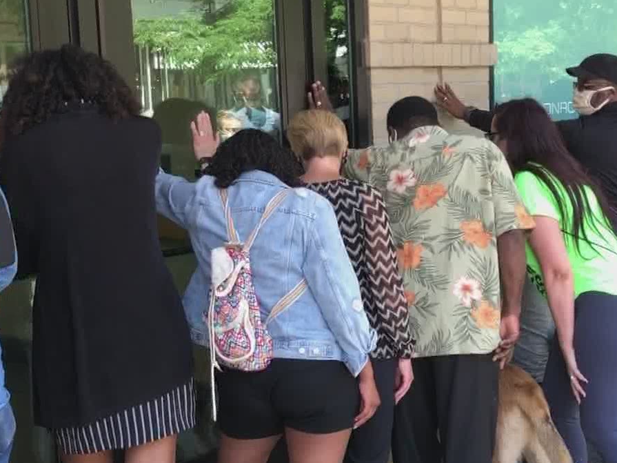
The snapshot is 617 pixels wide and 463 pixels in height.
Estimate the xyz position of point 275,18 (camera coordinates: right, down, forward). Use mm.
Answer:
(-146, -972, 5194)

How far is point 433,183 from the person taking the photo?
13.2 feet

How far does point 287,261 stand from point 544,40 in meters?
3.81

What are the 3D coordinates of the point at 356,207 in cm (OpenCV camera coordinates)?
(16, -8, 379)

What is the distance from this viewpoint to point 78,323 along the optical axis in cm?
336

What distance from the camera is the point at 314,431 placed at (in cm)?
363

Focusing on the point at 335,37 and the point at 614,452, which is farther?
the point at 335,37

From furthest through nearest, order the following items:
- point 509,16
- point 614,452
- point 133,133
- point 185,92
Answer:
1. point 509,16
2. point 185,92
3. point 614,452
4. point 133,133

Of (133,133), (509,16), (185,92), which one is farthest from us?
(509,16)

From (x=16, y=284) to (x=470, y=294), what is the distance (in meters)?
1.70

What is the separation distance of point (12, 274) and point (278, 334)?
35.3 inches

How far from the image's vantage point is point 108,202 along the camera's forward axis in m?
3.36

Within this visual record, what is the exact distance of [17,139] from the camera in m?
3.35

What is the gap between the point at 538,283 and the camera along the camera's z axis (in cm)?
446

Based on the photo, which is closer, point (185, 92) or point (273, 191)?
point (273, 191)

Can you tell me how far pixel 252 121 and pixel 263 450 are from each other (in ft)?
5.87

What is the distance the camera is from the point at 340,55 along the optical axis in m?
5.38

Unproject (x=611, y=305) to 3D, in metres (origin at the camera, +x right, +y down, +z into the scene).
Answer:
(1.16, 0.28, 4.17)

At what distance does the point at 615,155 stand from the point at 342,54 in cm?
141

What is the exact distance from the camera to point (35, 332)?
348cm

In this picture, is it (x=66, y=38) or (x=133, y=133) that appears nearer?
(x=133, y=133)

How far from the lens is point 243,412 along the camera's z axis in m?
3.69

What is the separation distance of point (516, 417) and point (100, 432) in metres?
1.73
